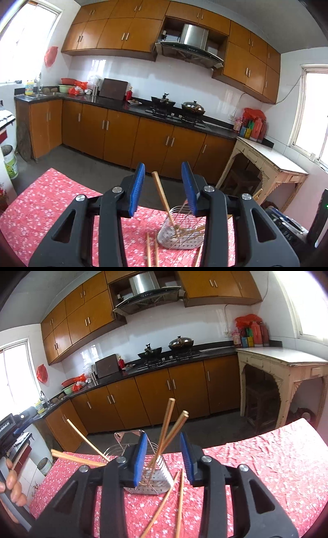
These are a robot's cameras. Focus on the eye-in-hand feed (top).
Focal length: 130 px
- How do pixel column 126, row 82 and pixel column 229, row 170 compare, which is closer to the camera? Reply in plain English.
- Pixel column 229, row 170 is in front.
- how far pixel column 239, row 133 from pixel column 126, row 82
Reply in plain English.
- 1.9 m or so.
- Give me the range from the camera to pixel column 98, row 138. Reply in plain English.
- 1.4 m, roughly.
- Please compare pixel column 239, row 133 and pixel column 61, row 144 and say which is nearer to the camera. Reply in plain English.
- That would be pixel column 61, row 144.
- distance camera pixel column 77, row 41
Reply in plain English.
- 1.2 m or so.
